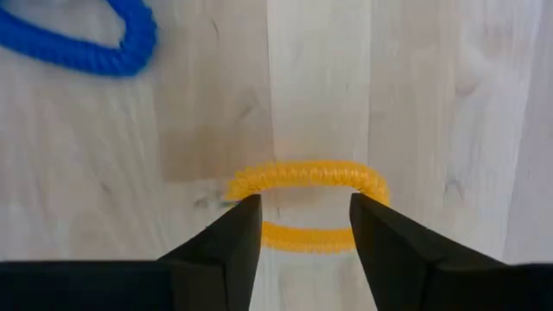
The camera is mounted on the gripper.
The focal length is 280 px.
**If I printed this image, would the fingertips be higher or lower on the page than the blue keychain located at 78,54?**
lower

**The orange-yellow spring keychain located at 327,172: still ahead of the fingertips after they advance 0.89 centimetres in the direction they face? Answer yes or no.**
yes

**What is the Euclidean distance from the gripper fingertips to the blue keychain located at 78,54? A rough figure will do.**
10 centimetres

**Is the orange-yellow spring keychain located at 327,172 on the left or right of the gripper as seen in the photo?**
right

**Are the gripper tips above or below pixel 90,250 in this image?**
above

